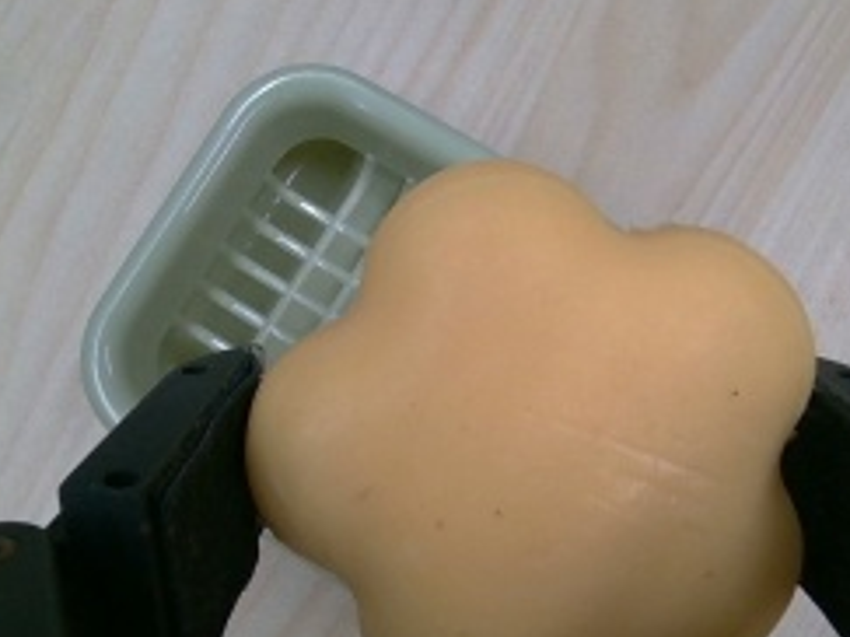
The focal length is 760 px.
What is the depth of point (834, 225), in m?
0.178
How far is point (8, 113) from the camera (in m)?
0.180
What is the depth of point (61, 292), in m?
0.177
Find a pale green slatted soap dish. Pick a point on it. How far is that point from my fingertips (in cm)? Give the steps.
Where the fingertips would meet: pixel (529, 416), depth ≈ 11.2 cm
Pale green slatted soap dish: pixel (243, 271), depth ≈ 16.4 cm
Ahead = object depth - fingertip depth = 16.4 - 11.2 = 5.2 cm
Right of the fingertips ≈ -5.7 cm
Down from the fingertips ≈ -3.0 cm
Straight-line distance = √(ahead² + right² + down²) = √(5.2² + (-5.7)² + (-3.0)²) = 8.3 cm
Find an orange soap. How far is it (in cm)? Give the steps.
Location: (519, 428)
Edges: (351, 305), (773, 622)
Size in pixels = √((773 - 351)² + (622 - 305)²) = 528 px
Physical size ≈ 5.9 cm
Depth = focal length × physical size / size in pixels = 760 × 5.9 / 528 = 8.5 cm
